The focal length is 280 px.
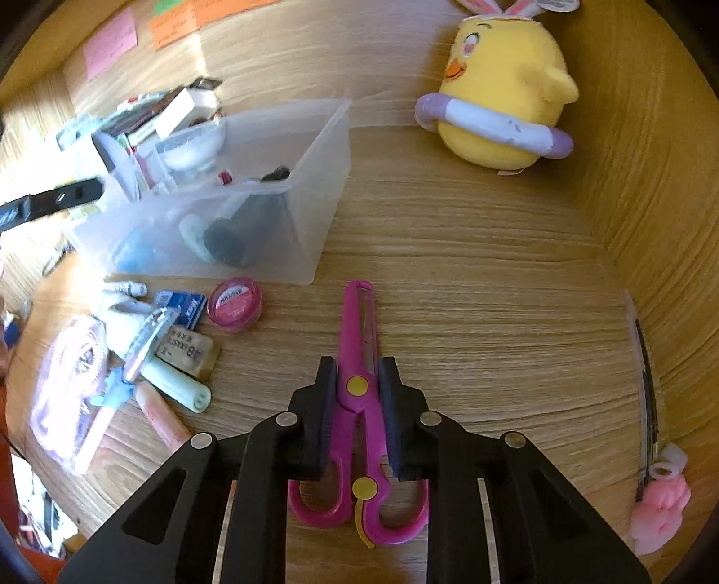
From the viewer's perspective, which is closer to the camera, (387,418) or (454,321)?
(387,418)

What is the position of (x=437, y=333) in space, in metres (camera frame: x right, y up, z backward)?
(0.042, -0.018, -0.139)

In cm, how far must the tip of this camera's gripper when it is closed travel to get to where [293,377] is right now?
3.2

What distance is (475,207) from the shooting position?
19.9 centimetres

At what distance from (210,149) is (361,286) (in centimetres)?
24.8

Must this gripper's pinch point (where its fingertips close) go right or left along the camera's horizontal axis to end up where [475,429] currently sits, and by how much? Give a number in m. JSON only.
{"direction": "right", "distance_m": 0.053}

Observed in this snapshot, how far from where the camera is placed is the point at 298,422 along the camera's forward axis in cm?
7.4

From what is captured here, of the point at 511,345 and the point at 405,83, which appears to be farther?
the point at 405,83

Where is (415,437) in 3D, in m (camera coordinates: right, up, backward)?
(0.017, -0.040, -0.071)

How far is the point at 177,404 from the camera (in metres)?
0.123

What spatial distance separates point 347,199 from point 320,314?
111mm

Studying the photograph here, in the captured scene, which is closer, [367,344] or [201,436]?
[201,436]

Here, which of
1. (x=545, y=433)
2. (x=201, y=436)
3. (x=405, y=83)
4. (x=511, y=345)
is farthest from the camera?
(x=405, y=83)

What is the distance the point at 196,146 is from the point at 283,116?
0.120 meters

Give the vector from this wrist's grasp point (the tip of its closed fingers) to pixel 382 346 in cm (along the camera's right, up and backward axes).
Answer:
(1.2, 1.3, -0.9)

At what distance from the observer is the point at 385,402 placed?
0.289ft

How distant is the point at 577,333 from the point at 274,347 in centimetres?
17.6

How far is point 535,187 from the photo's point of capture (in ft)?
0.716

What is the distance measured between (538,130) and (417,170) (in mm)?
121

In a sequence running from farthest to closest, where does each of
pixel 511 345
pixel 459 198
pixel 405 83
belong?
pixel 405 83
pixel 459 198
pixel 511 345

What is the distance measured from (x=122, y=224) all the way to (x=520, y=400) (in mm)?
260

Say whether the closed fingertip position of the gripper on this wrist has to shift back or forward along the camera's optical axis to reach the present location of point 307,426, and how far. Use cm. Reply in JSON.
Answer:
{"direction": "back", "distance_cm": 5.5}

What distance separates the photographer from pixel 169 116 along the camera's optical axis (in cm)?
23.6

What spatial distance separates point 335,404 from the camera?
101 millimetres

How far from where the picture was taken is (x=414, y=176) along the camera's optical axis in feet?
0.763

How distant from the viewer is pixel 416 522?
0.083m

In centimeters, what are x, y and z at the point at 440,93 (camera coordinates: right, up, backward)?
(7.2, 17.5, -18.2)
